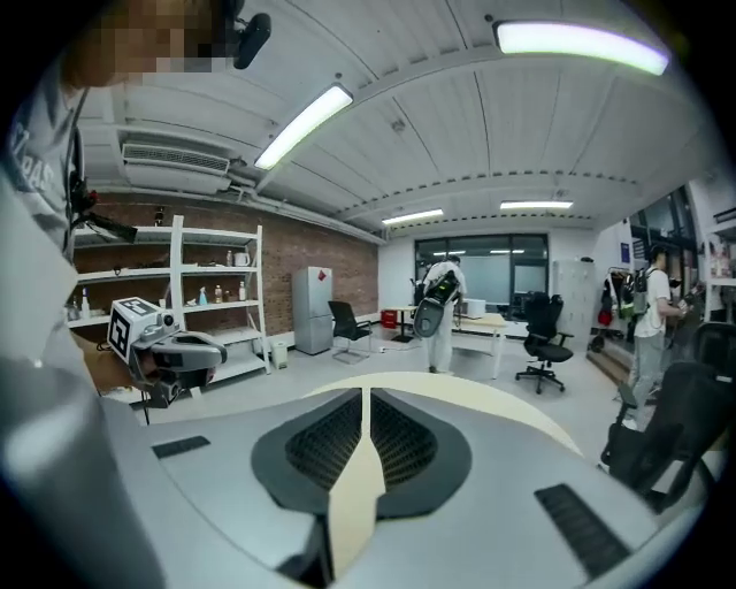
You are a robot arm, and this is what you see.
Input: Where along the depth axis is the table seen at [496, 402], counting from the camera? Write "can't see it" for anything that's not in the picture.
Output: approximately 0.58m
